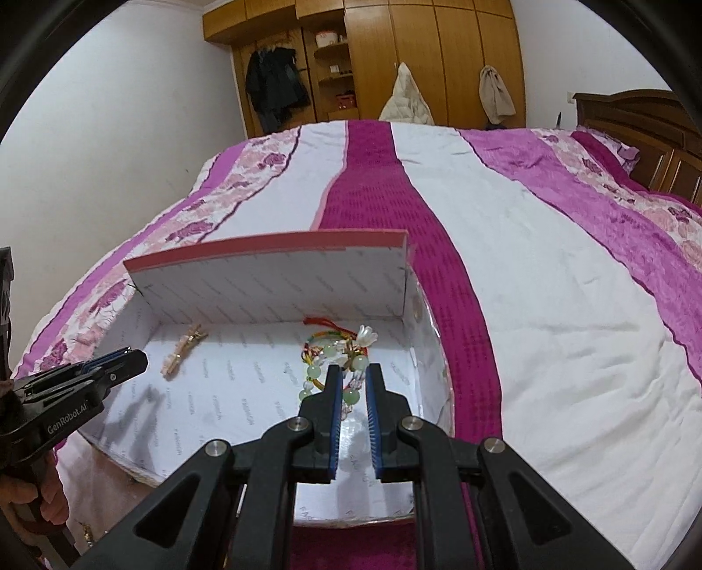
### Find which of the surface at [137, 227] and the surface at [455, 133] lies farther from the camera.
surface at [137, 227]

### Distance of the surface at [556, 170] from the lens in centimeters? Leave out the unit.
66.9

### Pick the nearer of the surface at [493, 372] and the surface at [466, 146].
surface at [493, 372]

### Estimate how far from the lens the surface at [412, 280] is. Answer in centimeters. Leave out the unit.
17.9

### What's the z-distance of the surface at [573, 404] from the camera in centimeters? Leave out the unit.
12.8

### Tell me how far it is between the surface at [412, 280] and the surface at [493, 372]. Answer in centimeters. Leave out the unit.
8.7

### The surface at [137, 227] from the surface at [466, 146], distance in centimeters? Leave out the unit.
197.5

